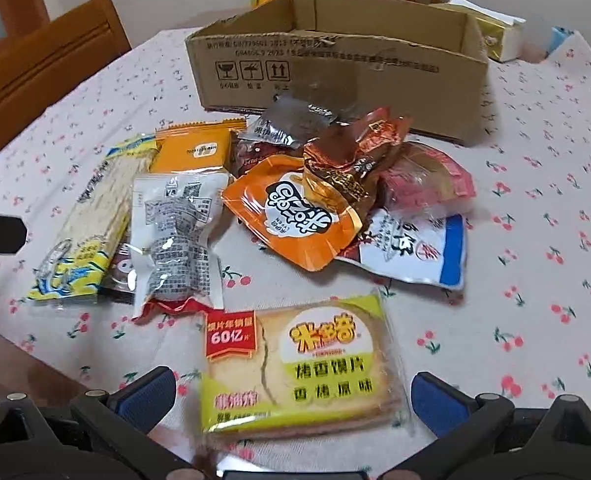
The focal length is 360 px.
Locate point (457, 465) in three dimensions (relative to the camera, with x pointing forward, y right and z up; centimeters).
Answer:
(5.6, 3.2, -4.2)

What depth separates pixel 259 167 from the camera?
0.711ft

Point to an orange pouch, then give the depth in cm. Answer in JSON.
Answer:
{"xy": [297, 210], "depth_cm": 21.3}

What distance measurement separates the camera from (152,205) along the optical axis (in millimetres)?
212

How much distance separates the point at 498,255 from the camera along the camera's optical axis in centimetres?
20.0

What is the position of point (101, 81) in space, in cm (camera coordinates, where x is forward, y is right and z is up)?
(47.0, -29.4, 25.3)

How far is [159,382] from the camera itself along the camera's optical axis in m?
0.110

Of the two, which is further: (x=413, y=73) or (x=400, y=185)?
(x=413, y=73)

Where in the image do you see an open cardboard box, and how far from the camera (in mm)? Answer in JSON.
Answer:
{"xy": [336, 64], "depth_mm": 264}

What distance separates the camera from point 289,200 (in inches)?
8.33

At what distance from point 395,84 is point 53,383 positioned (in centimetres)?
30.7

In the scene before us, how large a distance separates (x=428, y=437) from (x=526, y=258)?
0.130m

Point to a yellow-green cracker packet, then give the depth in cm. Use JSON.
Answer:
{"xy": [301, 369], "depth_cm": 14.3}

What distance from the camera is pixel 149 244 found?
19.8 centimetres

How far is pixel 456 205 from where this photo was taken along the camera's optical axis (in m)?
0.203

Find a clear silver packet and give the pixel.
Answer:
[176, 241]

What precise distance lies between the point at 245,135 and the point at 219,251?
81 millimetres

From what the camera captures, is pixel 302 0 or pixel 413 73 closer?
pixel 413 73

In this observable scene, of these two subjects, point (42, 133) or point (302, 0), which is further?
point (302, 0)

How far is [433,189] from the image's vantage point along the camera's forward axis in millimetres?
198

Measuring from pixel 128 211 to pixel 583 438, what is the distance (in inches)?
10.30

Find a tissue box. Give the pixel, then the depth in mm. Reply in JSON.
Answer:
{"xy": [498, 33], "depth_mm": 401}
